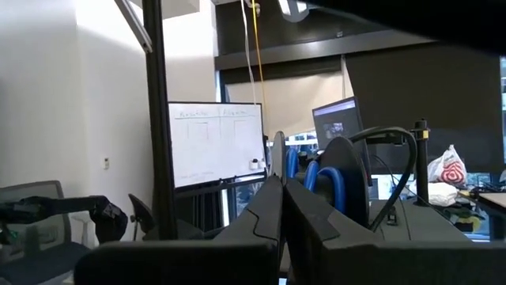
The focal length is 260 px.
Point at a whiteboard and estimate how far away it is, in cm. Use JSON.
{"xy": [217, 138], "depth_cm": 306.8}
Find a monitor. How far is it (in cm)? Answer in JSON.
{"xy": [336, 117], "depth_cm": 107.8}
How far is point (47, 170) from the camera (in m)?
2.519
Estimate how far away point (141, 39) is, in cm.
56.9
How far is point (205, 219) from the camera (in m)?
3.042
